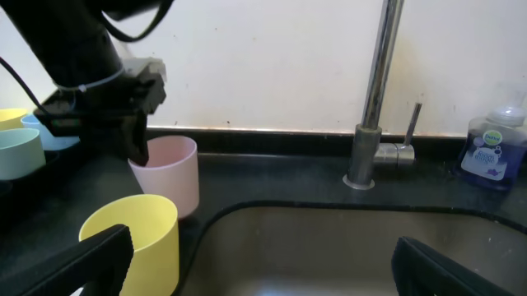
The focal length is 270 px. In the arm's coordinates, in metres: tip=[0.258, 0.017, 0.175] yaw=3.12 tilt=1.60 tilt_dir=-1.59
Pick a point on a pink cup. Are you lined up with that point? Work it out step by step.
Pink cup: pixel (167, 177)
Spot straight below the gripper: below the picture
Offset right in the picture: about -0.108 m
Offset up in the picture: about 0.170 m
Picture right, in the arm's axes = (cos(yaw), sin(yaw)) = (cos(3.12), sin(3.12)) = (-1.000, 0.022)
Picture up, in the arm's axes = (-sin(yaw), cos(yaw)) = (-0.022, -1.000)
Move = offset right * picture right + offset up * picture up = -0.108 * (-1.000, 0.022) + 0.170 * (-0.022, -1.000) = (0.104, -0.172) m
Target = tip + move = (0.258, 0.017) + (0.104, -0.172) = (0.362, -0.155) m
Distance to move = sqrt(0.104^2 + (-0.172)^2) = 0.201 m
Lined up (within 0.02 m)? 0.201 >= 0.02, so no
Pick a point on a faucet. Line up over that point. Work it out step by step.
Faucet: pixel (372, 153)
Spot straight below the gripper: below the picture
Offset right in the picture: about 0.148 m
Offset up in the picture: about 0.275 m
Picture right, in the arm's axes = (cos(yaw), sin(yaw)) = (cos(3.12), sin(3.12)) = (-1.000, 0.022)
Picture up, in the arm's axes = (-sin(yaw), cos(yaw)) = (-0.022, -1.000)
Move = offset right * picture right + offset up * picture up = 0.148 * (-1.000, 0.022) + 0.275 * (-0.022, -1.000) = (-0.154, -0.272) m
Target = tip + move = (0.258, 0.017) + (-0.154, -0.272) = (0.104, -0.255) m
Distance to move = sqrt((-0.154)^2 + (-0.272)^2) = 0.313 m
Lined up to begin with (within 0.02 m)? 0.313 >= 0.02, so no
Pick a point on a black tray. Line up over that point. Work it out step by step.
Black tray: pixel (25, 190)
Spot straight below the gripper: below the picture
Offset right in the picture: about -0.324 m
Offset up in the picture: about 0.214 m
Picture right, in the arm's axes = (cos(yaw), sin(yaw)) = (cos(3.12), sin(3.12)) = (-1.000, 0.022)
Picture up, in the arm's axes = (-sin(yaw), cos(yaw)) = (-0.022, -1.000)
Move = offset right * picture right + offset up * picture up = -0.324 * (-1.000, 0.022) + 0.214 * (-0.022, -1.000) = (0.319, -0.221) m
Target = tip + move = (0.258, 0.017) + (0.319, -0.221) = (0.577, -0.204) m
Distance to move = sqrt(0.319^2 + (-0.221)^2) = 0.388 m
Lined up to begin with (within 0.02 m)? 0.388 >= 0.02, so no
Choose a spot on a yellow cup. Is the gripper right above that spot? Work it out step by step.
Yellow cup: pixel (145, 212)
Spot straight below the gripper: below the picture
Offset right in the picture: about -0.121 m
Offset up in the picture: about 0.133 m
Picture right, in the arm's axes = (cos(yaw), sin(yaw)) = (cos(3.12), sin(3.12)) = (-1.000, 0.022)
Picture up, in the arm's axes = (-sin(yaw), cos(yaw)) = (-0.022, -1.000)
Move = offset right * picture right + offset up * picture up = -0.121 * (-1.000, 0.022) + 0.133 * (-0.022, -1.000) = (0.118, -0.136) m
Target = tip + move = (0.258, 0.017) + (0.118, -0.136) = (0.376, -0.119) m
Distance to move = sqrt(0.118^2 + (-0.136)^2) = 0.180 m
Lined up (within 0.02 m)? 0.180 >= 0.02, so no
